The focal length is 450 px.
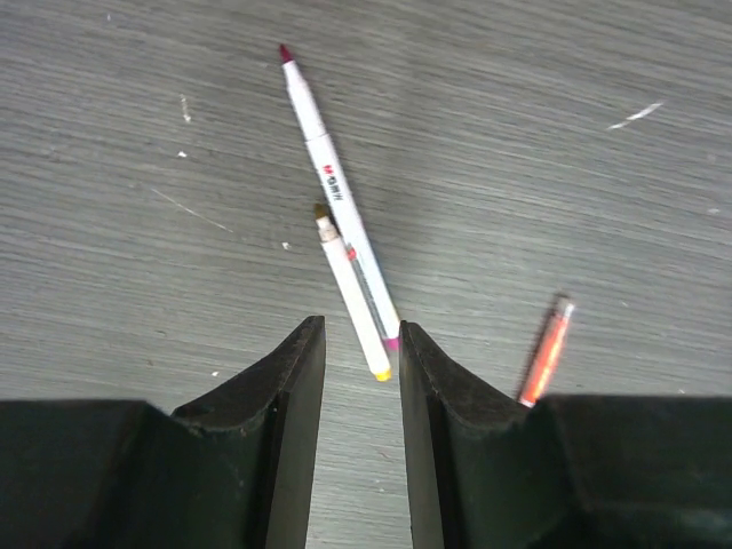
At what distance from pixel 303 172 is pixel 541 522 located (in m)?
0.17

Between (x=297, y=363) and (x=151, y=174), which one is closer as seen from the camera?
(x=297, y=363)

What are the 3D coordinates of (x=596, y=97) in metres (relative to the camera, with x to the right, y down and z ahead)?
(0.096, -0.074, 0.185)

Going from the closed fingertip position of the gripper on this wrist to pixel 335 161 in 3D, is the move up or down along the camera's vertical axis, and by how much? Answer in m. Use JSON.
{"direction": "up", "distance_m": 0.063}

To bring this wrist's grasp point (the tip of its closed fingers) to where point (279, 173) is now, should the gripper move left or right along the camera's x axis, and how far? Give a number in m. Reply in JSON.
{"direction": "left", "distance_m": 0.034}

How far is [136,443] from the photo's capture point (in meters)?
0.04

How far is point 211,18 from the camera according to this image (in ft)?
0.55

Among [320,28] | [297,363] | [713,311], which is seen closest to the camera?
[297,363]

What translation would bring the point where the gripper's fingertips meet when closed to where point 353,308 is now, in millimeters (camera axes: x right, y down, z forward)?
(-3, -3, 51)

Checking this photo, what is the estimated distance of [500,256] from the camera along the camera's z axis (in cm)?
20.5

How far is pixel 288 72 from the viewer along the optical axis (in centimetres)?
17.1

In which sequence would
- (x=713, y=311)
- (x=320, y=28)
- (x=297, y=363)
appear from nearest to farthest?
(x=297, y=363) < (x=320, y=28) < (x=713, y=311)

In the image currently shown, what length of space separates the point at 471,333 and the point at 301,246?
91 millimetres

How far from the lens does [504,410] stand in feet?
0.25

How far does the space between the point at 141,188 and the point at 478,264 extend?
0.15 meters

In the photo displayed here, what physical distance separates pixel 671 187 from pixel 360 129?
0.14m

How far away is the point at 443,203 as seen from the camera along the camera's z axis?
0.640ft

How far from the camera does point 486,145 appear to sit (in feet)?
0.62

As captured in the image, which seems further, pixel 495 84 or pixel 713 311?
pixel 713 311

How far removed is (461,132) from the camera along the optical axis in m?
0.19

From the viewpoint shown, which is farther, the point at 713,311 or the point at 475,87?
the point at 713,311

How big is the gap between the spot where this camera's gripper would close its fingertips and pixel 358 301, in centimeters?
5.0

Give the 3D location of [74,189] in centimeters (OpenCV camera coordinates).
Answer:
(-12.1, -3.6, 18.5)

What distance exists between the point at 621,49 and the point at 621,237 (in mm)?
79

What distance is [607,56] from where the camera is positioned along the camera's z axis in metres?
0.18

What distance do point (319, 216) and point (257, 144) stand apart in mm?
38

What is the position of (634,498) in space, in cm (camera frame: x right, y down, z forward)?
(1.8, 1.5, 3.1)
